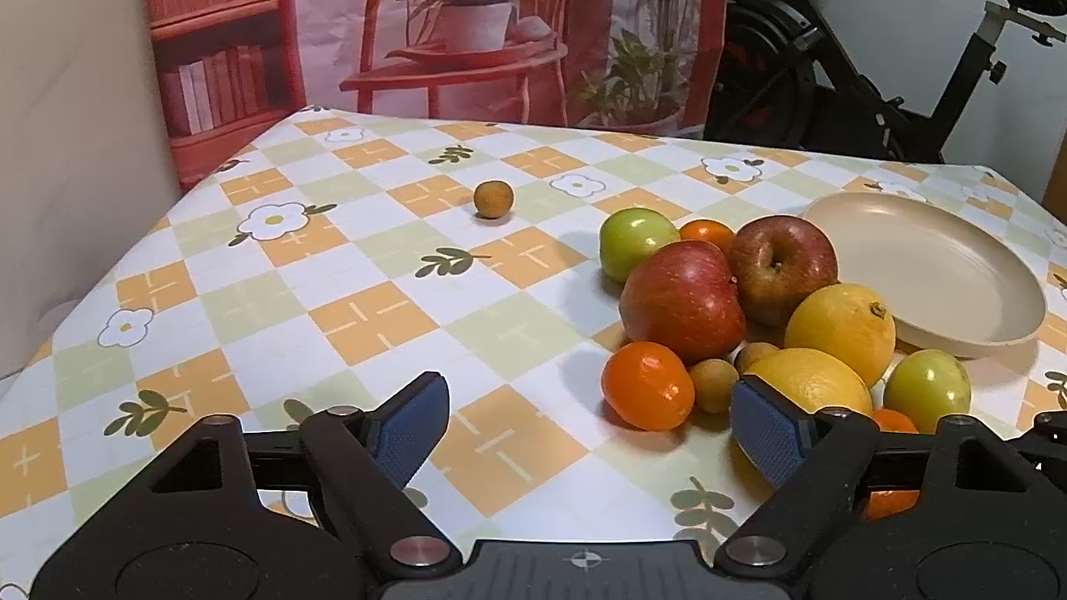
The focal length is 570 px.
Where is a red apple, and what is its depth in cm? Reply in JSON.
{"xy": [681, 298], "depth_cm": 25.6}
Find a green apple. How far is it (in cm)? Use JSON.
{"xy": [630, 233], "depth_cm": 32.2}
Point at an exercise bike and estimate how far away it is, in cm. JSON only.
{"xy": [771, 98], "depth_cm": 141.2}
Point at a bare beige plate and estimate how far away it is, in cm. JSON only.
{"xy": [957, 291], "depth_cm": 34.9}
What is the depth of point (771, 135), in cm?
145.7
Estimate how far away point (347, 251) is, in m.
0.35
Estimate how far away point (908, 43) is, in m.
1.32
